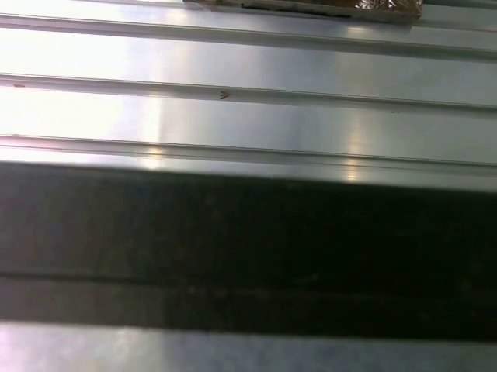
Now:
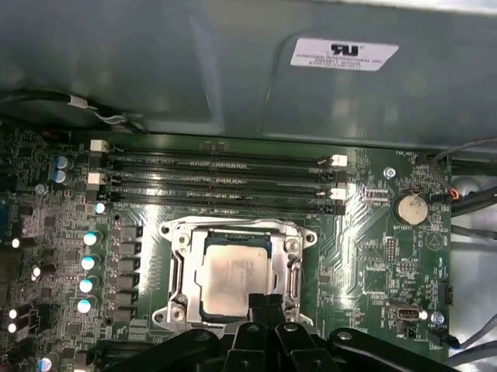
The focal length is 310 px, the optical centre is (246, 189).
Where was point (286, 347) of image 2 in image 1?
on the gripper
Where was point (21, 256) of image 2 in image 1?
out of view
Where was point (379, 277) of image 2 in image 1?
out of view
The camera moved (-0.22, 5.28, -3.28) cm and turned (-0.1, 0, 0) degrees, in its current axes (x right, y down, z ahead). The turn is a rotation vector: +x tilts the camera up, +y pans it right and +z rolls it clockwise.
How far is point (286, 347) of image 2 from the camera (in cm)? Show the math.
Match in image 1: it moves with the camera, so can't triangulate
Estimated depth ≈ 10.2 cm
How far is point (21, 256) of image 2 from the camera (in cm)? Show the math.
Match in image 1: out of view, so can't triangulate
Estimated depth ≈ 19.3 cm
